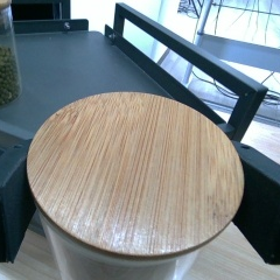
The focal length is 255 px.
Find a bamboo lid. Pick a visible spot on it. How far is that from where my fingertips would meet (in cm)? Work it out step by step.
Where the fingertips would meet: at (124, 154), depth: about 11.2 cm
Bamboo lid: at (135, 175), depth: about 7.2 cm
Ahead = object depth - fingertip depth = 7.2 - 11.2 = -4.0 cm
Right of the fingertips: about 0.0 cm
Down from the fingertips: about 0.4 cm
Total distance = sqrt(ahead^2 + right^2 + down^2) = sqrt((-4.0)^2 + 0.0^2 + 0.4^2) = 4.0 cm
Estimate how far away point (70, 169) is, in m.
0.073
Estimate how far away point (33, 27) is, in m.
0.358
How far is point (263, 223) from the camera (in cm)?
7.3
